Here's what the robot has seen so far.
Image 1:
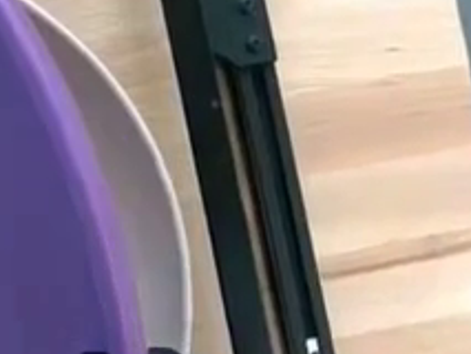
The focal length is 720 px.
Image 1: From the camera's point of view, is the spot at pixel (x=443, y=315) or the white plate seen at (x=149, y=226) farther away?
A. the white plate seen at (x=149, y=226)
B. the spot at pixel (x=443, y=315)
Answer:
B. the spot at pixel (x=443, y=315)
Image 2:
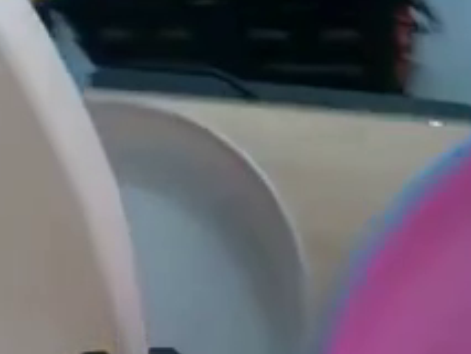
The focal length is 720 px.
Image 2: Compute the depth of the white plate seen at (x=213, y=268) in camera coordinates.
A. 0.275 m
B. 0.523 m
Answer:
A. 0.275 m
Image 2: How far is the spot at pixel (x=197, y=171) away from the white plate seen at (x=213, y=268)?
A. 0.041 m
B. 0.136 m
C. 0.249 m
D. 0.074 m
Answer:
A. 0.041 m
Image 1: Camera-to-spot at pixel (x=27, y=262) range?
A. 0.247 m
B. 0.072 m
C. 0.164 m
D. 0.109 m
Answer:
D. 0.109 m
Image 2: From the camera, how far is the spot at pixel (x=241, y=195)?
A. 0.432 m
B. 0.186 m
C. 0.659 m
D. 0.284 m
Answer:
D. 0.284 m
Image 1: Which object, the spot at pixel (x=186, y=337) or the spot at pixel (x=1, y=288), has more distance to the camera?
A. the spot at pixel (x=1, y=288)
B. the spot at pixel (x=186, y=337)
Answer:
B. the spot at pixel (x=186, y=337)
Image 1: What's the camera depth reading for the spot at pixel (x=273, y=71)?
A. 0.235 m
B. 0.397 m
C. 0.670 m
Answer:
B. 0.397 m
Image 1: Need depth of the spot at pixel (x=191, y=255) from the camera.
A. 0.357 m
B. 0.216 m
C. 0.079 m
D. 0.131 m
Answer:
B. 0.216 m
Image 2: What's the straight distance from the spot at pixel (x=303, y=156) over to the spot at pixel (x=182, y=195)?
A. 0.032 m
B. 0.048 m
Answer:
B. 0.048 m
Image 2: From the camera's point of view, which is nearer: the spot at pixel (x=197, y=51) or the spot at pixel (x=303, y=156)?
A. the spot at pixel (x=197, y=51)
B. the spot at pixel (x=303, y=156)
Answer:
B. the spot at pixel (x=303, y=156)
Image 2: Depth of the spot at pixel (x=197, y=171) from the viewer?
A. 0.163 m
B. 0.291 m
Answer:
B. 0.291 m
